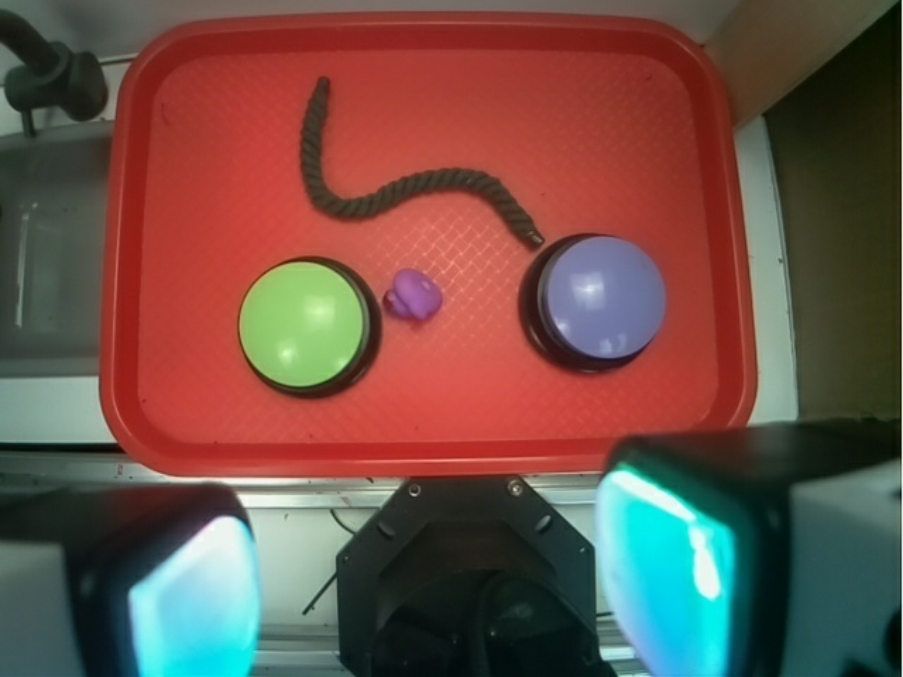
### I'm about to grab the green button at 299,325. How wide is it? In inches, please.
2.9 inches

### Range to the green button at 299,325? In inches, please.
10.4 inches

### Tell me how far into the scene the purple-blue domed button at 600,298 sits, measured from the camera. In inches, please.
10.4 inches

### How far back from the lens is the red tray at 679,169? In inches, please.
12.3 inches

